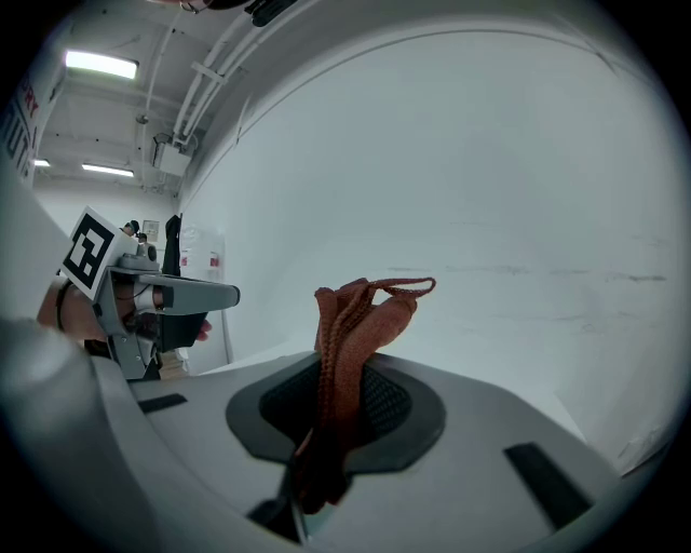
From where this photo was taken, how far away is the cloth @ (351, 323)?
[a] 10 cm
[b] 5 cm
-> a
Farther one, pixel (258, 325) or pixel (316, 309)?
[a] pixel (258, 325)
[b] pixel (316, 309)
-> a
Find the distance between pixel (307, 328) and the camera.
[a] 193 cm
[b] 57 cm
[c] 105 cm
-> b
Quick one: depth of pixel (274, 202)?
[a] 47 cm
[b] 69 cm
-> b
